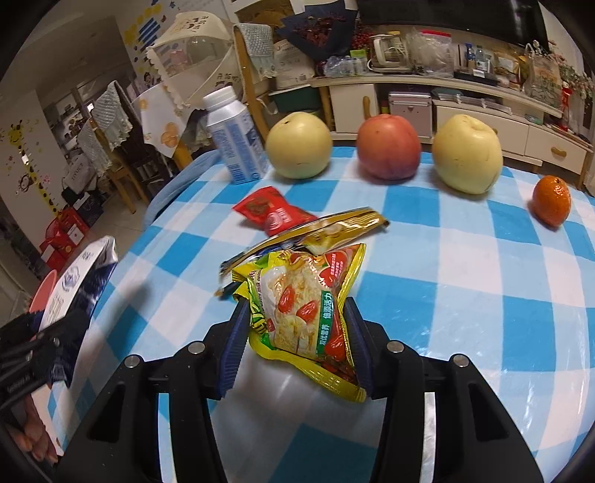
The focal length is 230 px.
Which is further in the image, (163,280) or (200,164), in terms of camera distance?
(200,164)

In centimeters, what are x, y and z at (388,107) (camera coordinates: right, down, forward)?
(46.7, -72.4, 97.2)

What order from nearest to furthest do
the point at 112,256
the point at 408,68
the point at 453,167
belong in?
the point at 112,256
the point at 453,167
the point at 408,68

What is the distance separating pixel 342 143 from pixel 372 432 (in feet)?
4.486

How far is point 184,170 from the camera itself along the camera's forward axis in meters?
0.382

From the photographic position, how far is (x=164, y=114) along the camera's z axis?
93.0 cm

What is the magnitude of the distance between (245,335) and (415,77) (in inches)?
47.40

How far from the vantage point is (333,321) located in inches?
3.69

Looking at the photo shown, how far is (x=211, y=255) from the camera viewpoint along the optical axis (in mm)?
219

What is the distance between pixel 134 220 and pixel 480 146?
2057mm

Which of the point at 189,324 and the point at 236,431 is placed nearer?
the point at 236,431

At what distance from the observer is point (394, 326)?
0.128 m

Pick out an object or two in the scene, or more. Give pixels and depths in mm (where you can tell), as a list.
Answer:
- gold wrapper (335, 228): 177 mm
- white bottle (234, 137): 253 mm
- red apple (389, 146): 193 mm
- crumpled yellow snack wrapper (303, 308): 95 mm
- small orange (550, 200)
- red wrapper (273, 215): 195 mm

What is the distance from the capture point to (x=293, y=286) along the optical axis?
101mm

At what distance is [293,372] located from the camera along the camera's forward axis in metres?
0.125

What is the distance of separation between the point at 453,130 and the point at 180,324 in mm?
301

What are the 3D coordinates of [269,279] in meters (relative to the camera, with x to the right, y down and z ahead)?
(-0.014, 0.016, 0.108)

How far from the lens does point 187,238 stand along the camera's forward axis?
0.252 metres
